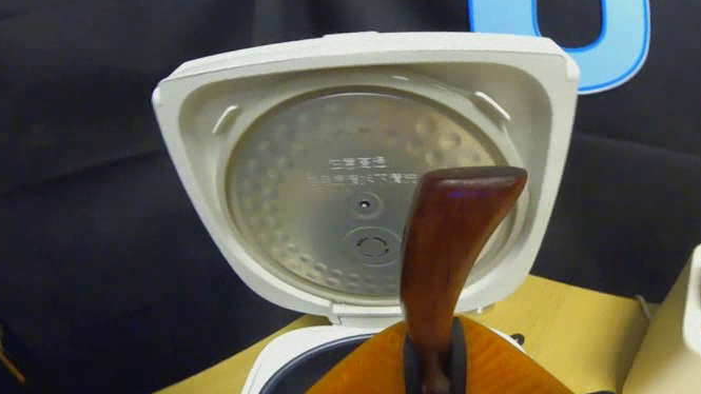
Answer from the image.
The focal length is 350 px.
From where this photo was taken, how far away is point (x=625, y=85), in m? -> Around 0.338 meters.
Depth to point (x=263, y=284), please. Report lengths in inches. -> Around 9.9 inches.
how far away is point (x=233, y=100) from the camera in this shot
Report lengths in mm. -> Around 170 millimeters.
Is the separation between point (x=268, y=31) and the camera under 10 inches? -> No.
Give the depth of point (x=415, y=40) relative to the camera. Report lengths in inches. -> Around 5.8 inches.
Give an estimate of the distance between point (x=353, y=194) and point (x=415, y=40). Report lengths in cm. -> Around 10.4 centimeters.
